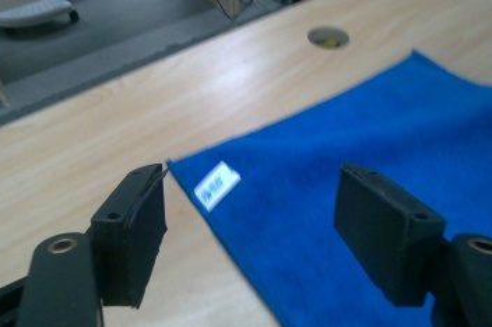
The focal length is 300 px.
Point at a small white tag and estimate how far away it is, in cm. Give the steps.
Pixel: (218, 182)
Edge pixels: (201, 200), (232, 169)
Apparent size = √((232 - 201)² + (200 - 169)²) = 44 px
Actual size ≈ 3.4 cm
Distance from the camera = focal length × actual size / apparent size = 300 × 3.4 / 44 = 23.2 cm
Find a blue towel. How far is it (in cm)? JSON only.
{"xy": [421, 125], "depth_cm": 25.6}
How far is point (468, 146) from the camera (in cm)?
24.8
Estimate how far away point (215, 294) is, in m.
0.191
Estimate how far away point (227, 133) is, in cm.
27.5
